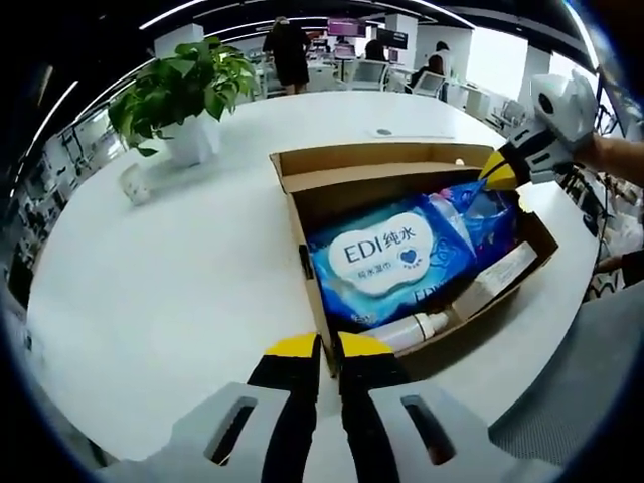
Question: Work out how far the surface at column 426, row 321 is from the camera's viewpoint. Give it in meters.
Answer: Roughly 0.170 meters.

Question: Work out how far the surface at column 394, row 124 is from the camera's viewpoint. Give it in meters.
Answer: Roughly 0.548 meters.

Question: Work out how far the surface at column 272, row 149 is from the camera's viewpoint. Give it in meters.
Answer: Roughly 0.438 meters.

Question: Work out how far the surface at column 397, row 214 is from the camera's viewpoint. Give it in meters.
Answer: Roughly 0.223 meters.

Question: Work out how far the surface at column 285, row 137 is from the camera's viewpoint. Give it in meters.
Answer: Roughly 0.478 meters.

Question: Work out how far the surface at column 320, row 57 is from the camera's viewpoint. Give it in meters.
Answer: Roughly 3.677 meters.

